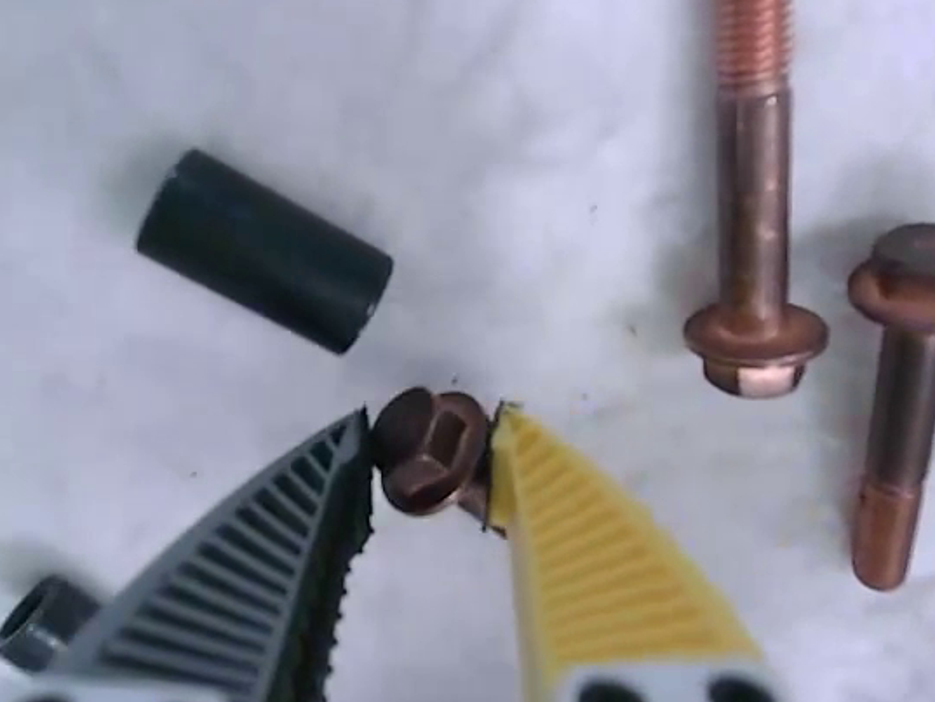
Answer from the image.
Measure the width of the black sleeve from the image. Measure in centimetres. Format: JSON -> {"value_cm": 1.8}
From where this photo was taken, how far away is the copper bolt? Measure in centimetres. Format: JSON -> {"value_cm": 11.8}
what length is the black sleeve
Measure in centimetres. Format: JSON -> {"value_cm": 3.5}
